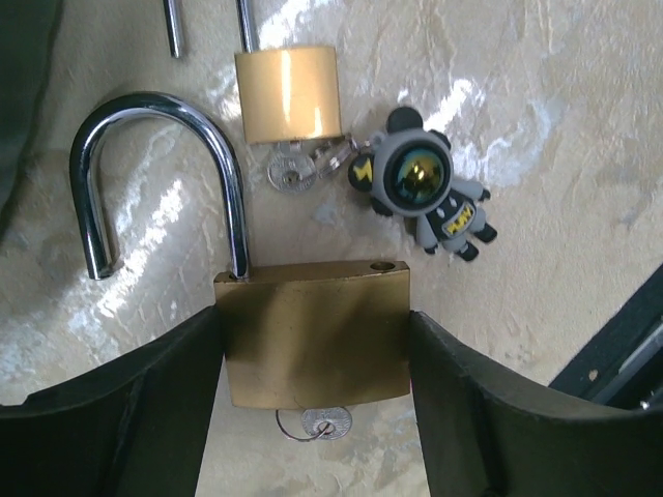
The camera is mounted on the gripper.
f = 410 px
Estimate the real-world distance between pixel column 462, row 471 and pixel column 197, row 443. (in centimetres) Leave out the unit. 7
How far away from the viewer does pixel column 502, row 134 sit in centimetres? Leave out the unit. 14
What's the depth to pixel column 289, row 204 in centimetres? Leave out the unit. 14
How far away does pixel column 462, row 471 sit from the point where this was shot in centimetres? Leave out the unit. 9
